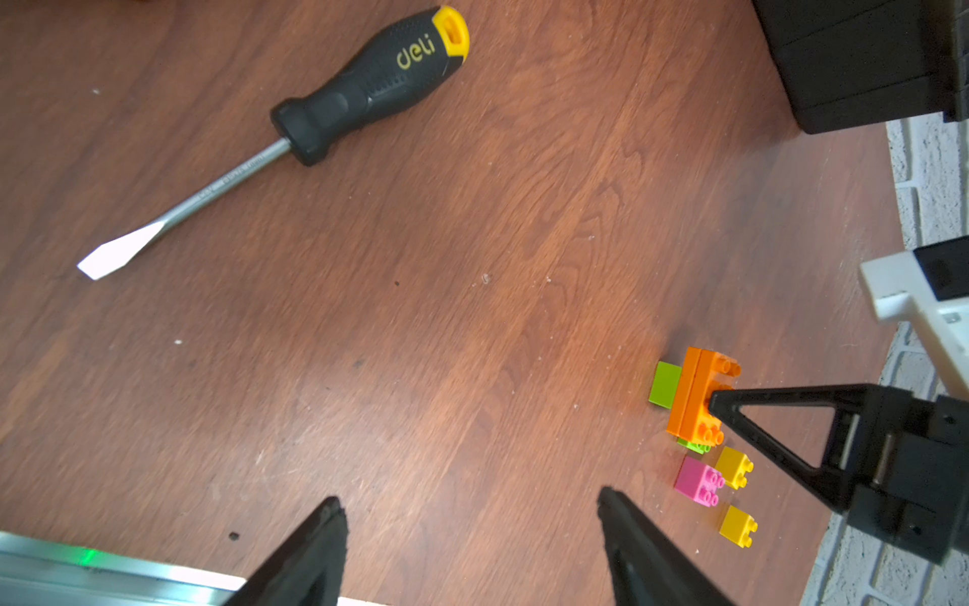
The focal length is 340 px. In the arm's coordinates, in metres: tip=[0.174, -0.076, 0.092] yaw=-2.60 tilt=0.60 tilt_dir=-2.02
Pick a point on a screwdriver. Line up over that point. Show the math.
Screwdriver: pixel (415, 53)
Going straight down, the gripper lands at: (389, 390)
Gap right in the image ≈ 0.010 m
Gap up in the image ≈ 0.137 m
Image right, in the arm's axes = (cos(yaw), sin(yaw)) = (cos(-2.60), sin(-2.60)) = (-0.857, -0.516)
Image up, in the arm's axes = (-sin(yaw), cos(yaw)) = (0.516, -0.857)
Move = gap right × image right + gap up × image up = 0.010 × (-0.857, -0.516) + 0.137 × (0.516, -0.857) = (0.062, -0.123) m
Target = tip + move = (0.174, -0.076) + (0.062, -0.123) = (0.236, -0.199) m
Distance to move = √(0.062² + (-0.123)²) = 0.138 m
Lined up to begin with (within 0.02 m)? 0.138 ≥ 0.02, so no
